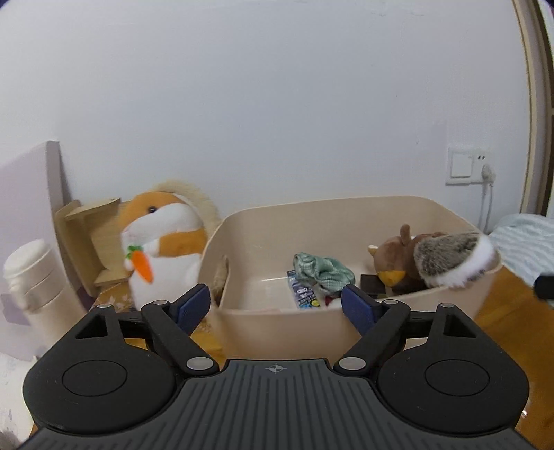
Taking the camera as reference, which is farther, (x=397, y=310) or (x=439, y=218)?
(x=439, y=218)

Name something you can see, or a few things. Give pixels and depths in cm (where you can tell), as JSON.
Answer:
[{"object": "counter", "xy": [499, 305]}, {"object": "wooden stand", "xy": [87, 238], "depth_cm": 40.2}]

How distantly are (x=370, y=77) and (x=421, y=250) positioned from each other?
0.336 meters

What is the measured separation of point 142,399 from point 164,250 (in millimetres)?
260

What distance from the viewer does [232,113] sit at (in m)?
0.390

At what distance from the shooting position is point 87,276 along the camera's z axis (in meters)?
0.391

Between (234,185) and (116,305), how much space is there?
0.295m

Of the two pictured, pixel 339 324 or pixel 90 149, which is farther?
pixel 90 149

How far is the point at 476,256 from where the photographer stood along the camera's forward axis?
14.8 centimetres

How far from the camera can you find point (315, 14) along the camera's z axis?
32.7cm

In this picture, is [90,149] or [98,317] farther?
[90,149]

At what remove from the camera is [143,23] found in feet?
0.971

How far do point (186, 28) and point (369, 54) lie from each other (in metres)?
0.320

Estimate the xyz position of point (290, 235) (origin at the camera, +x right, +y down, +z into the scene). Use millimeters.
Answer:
(19, 12, 368)

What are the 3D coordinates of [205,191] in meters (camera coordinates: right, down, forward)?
(-0.124, -0.061, 0.438)

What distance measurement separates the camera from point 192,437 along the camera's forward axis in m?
0.035

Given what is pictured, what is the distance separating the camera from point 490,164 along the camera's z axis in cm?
46.8

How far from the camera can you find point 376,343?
0.226ft
